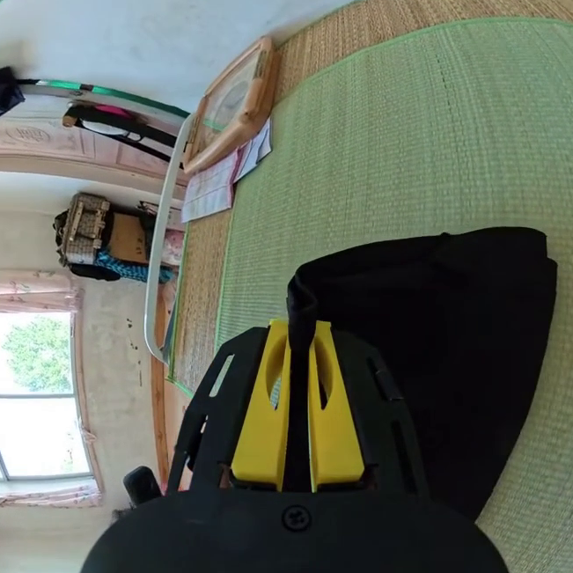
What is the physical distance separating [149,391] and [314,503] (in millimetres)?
3803

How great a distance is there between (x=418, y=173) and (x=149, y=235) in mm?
2486

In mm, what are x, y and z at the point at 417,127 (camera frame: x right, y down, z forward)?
(190, -249, 305)

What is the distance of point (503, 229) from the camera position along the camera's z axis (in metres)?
0.204

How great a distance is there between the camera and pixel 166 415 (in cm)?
306.8

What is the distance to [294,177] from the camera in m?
0.495

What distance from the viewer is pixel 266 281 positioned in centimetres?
51.2

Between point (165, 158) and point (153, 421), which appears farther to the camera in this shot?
point (153, 421)

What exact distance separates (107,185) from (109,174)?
0.096 m

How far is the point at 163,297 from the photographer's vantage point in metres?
2.923

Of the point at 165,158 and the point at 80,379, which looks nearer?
the point at 165,158

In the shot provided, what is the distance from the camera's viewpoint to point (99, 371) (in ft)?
8.442

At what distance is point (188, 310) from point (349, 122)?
28.00 inches

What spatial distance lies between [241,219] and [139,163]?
1.589 meters

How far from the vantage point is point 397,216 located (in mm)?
320

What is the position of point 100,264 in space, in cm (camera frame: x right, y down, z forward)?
(-191.2, -29.8, 216.6)

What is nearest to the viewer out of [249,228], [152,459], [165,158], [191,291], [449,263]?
[449,263]

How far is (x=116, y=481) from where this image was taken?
2.521 m

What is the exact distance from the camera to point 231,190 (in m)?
0.670

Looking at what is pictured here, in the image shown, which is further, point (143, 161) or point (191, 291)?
point (143, 161)

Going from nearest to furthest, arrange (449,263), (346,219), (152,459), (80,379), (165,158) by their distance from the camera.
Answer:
1. (449,263)
2. (346,219)
3. (165,158)
4. (80,379)
5. (152,459)

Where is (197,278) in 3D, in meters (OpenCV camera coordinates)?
(-0.290, -0.031, 0.784)

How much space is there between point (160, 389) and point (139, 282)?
1.538 meters
